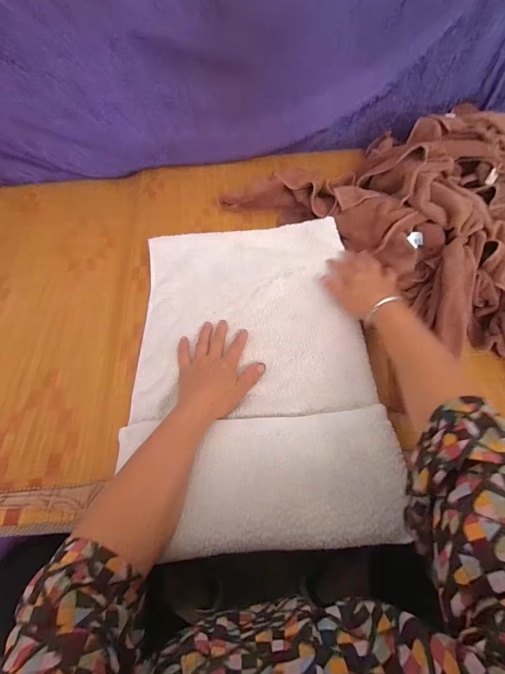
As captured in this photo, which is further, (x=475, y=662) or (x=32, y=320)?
(x=32, y=320)

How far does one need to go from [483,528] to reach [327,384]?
0.791 ft

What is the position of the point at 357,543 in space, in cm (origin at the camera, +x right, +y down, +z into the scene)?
(11.5, 22.5, 36.3)

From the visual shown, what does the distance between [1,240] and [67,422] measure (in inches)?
21.03

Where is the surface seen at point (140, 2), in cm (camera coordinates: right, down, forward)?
(-19.6, -58.5, 59.0)

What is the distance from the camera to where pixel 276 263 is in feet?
1.953

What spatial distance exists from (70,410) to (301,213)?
0.543 metres

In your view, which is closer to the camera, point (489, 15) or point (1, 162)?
point (489, 15)

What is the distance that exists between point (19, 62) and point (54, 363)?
2.008 ft

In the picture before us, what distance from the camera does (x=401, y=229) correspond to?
558 mm

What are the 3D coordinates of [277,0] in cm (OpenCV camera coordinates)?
(4.6, -62.2, 62.3)

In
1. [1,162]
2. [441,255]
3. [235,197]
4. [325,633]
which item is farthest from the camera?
[1,162]

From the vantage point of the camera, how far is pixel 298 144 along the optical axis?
0.793 meters

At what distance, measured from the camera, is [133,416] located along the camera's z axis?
0.457m

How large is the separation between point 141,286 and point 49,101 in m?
0.495

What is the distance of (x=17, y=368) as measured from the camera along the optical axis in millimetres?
545

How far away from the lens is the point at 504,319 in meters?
0.489

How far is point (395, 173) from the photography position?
592 millimetres

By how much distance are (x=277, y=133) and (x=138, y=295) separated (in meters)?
0.514

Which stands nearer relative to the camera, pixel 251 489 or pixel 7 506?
pixel 251 489

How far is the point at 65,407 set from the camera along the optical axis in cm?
51.5

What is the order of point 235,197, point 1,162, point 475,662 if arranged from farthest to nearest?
point 1,162, point 235,197, point 475,662

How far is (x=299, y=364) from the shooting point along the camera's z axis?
19.28 inches
